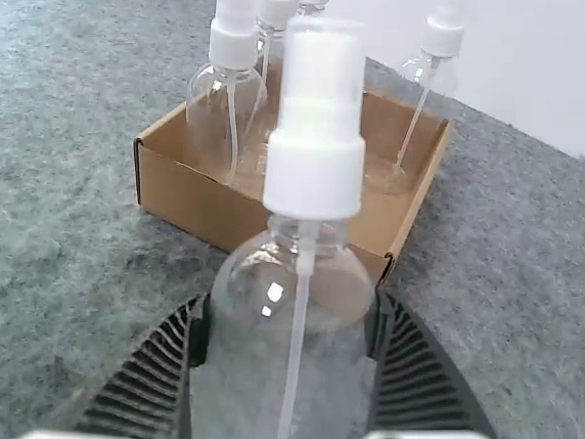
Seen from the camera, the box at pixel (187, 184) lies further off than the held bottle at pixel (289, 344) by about 127 mm.
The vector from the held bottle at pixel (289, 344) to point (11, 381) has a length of 160 mm.
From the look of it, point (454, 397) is 87 mm from the camera.
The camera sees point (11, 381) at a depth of 205 mm.
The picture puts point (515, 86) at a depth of 411 mm.
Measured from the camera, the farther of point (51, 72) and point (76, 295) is point (51, 72).
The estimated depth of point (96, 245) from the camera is 259 mm.
